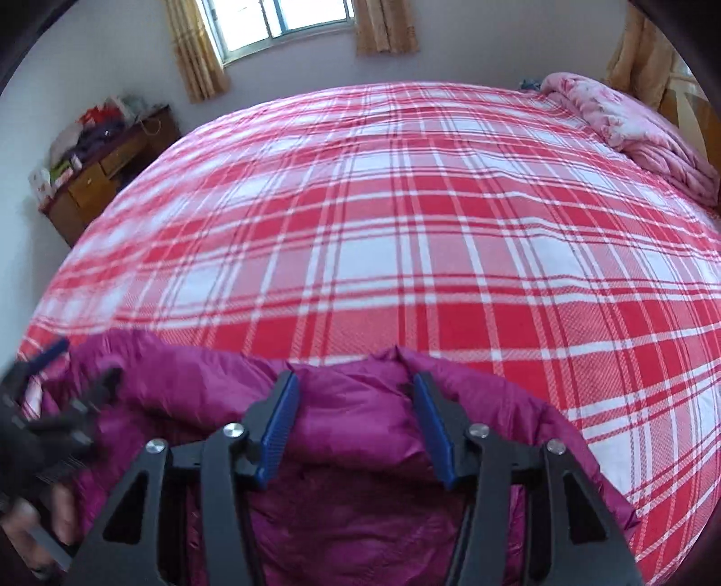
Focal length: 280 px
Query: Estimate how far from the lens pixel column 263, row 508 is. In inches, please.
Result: ~4.1 inches
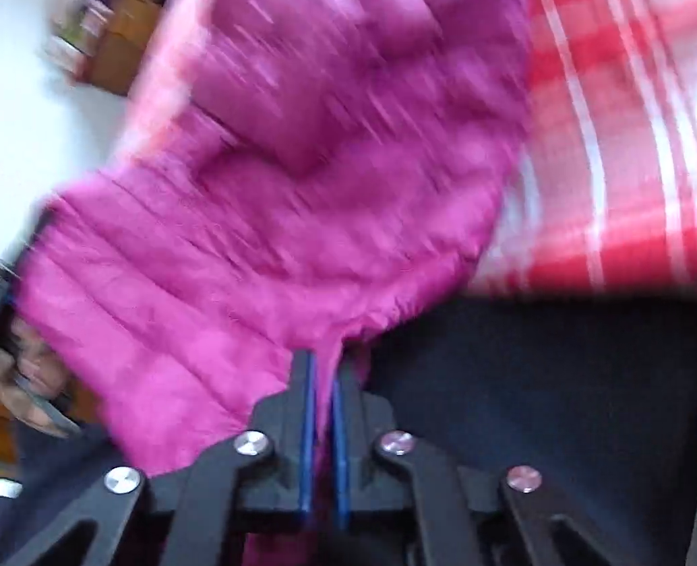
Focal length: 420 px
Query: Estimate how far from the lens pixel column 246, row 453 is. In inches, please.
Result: ~3.2 inches
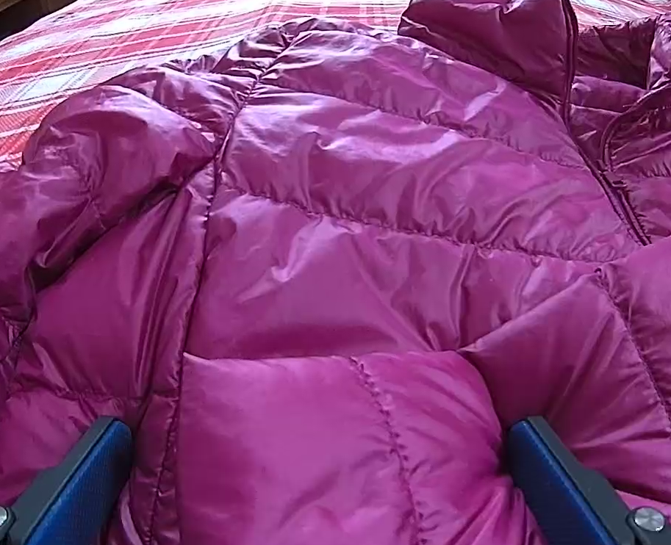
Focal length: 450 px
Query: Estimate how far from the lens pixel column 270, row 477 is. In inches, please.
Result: ~2.8 inches
